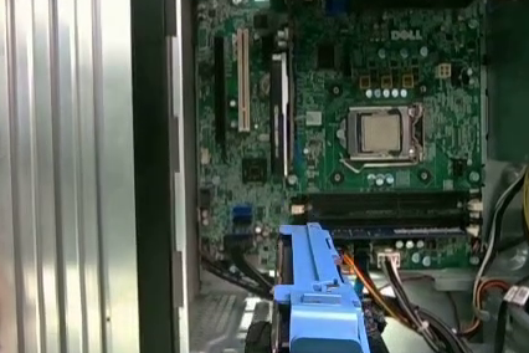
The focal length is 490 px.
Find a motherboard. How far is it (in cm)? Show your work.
Location: (340, 121)
Endpoints: (198, 129), (482, 129)
Span in pixels = 482 − 198 = 284 px
Physical span ≈ 24.6 cm
Distance from the camera = focal length × physical span ÷ span in pixels = 490 × 24.6 ÷ 284 = 42.4 cm
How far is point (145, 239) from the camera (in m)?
0.27
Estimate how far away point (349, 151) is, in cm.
42.1
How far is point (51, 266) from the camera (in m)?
0.45
